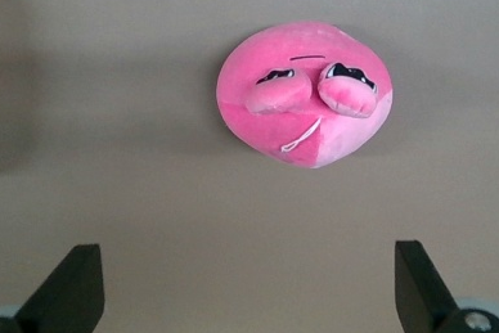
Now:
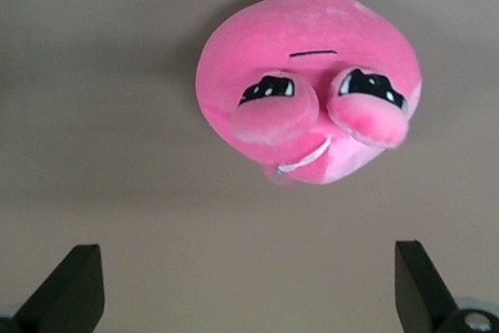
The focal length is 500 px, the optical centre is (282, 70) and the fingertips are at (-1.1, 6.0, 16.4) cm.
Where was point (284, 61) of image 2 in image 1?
[286, 63]
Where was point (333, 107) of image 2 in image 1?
[322, 86]
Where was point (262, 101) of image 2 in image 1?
[270, 81]
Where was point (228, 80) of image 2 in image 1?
[243, 80]
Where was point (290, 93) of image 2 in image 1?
[290, 75]
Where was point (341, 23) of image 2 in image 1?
[328, 40]
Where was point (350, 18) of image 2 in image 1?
[335, 38]
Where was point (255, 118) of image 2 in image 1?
[265, 90]
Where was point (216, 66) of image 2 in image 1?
[234, 71]
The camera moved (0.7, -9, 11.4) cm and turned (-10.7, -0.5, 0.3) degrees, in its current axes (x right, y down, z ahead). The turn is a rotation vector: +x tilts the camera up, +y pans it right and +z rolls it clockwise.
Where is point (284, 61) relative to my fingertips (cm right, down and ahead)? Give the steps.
Same point in image 1: (286, 63)
Lens distortion: small
With the camera's turn undone = (286, 63) rotated by (10.7, 0.5, -0.3) degrees = (290, -32)
Shift in y = -32 - 61 = -93 px
Pixels from centre = -32 - 70 = -102 px
Depth = (focal length × move down - pixels from centre × move ahead) / shift = (500 × (-9) - (-102) × 11.4) / (-93) = (-4500 - (-1162.8)) / (-93) = -3337.2 / (-93) = 35.9 cm
Right of the camera = (x - centre x) × depth / focal length = (284 - 282) × 35.9 / 500 = 0.1 cm
Down from the camera = (y - centre y) × depth / focal length = (61 - 70) × 35.9 / 500 = -0.6 cm
From the fingertips = (right, down, depth) - fingertips = (0.1, -0.6, 35.9) - (-1.1, 6.0, 16.4) = (1.2, -6.6, 19.5) cm
Is that point where the fingertips would close? no
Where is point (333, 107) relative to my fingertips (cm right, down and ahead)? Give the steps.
Same point in image 1: (322, 86)
Lens distortion: small
With the camera's turn undone = (322, 86) rotated by (10.7, 0.5, -0.3) degrees = (327, -8)
Shift in y = -8 - 107 = -115 px
Pixels from centre = -8 - 70 = -78 px
Depth = (focal length × move down - pixels from centre × move ahead) / shift = (500 × (-9) - (-78) × 11.4) / (-115) = (-4500 - (-889.2)) / (-115) = -3610.8 / (-115) = 31.4 cm
Right of the camera = (x - centre x) × depth / focal length = (333 - 282) × 31.4 / 500 = 3.2 cm
Down from the camera = (y - centre y) × depth / focal length = (107 - 70) × 31.4 / 500 = 2.3 cm
From the fingertips = (right, down, depth) - fingertips = (3.2, 2.3, 31.4) - (-1.1, 6.0, 16.4) = (4.3, -3.7, 15.0) cm
Is that point where the fingertips would close? no
